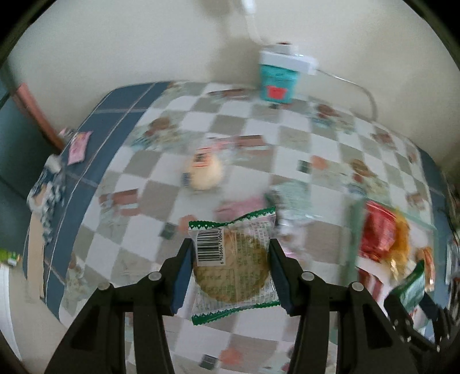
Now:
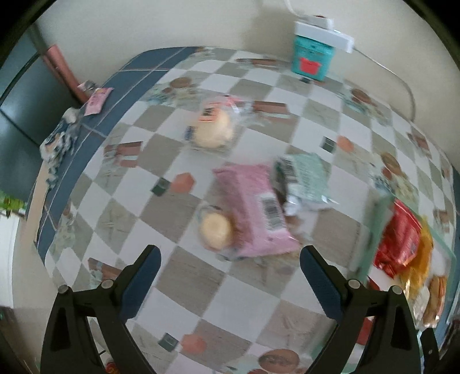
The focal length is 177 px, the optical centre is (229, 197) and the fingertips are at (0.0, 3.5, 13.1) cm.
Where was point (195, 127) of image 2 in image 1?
[191, 173]
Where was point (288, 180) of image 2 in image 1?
[278, 207]
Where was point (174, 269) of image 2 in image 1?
[198, 300]
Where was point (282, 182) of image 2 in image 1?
[273, 210]
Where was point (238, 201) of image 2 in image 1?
[241, 233]
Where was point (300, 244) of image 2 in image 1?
[298, 255]
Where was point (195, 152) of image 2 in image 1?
[193, 194]
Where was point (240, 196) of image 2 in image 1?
[242, 228]
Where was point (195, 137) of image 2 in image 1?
[192, 183]
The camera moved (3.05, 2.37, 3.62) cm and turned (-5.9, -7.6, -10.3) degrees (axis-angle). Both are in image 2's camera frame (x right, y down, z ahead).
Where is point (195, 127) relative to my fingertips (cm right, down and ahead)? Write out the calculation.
In image 1: (191, 173)
Lens distortion: small
With the camera's turn undone = (191, 173) rotated by (5.9, 7.6, 10.3) degrees = (221, 150)
Shift in x = 221 - 195 = 26 px
Pixels from centre = 221 - 229 = -8 px
Depth = (focal length * move right - pixels from centre * move ahead) / shift = (177 * 3.05 - (-8) * 3.62) / 26 = (539.85 - (-28.96)) / 26 = 568.81 / 26 = 21.9 cm
Right of the camera ~ -4.5 cm
Down from the camera ~ -9.4 cm
From the fingertips = (right, down, depth) - fingertips = (-4.5, -9.4, 21.9) - (0.0, 3.5, 13.1) = (-4.5, -12.9, 8.8) cm
Between the fingers? no
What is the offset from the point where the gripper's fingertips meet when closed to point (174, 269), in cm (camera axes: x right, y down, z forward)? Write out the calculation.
In image 1: (198, 300)
Lens distortion: noticeable, but triangulation still works here
With the camera's turn undone = (198, 300) rotated by (5.9, 7.6, 10.3) degrees = (208, 271)
Shift in x = 208 - 174 = 34 px
Pixels from centre = 208 - 229 = -21 px
Depth = (focal length * move right - pixels from centre * move ahead) / shift = (177 * 3.05 - (-21) * 3.62) / 34 = (539.85 - (-76.02)) / 34 = 615.87 / 34 = 18.1 cm
Right of the camera ~ -6.2 cm
Down from the camera ~ 8.1 cm
From the fingertips = (right, down, depth) - fingertips = (-6.2, 8.1, 18.1) - (0.0, 3.5, 13.1) = (-6.2, 4.6, 5.0) cm
Between the fingers? no
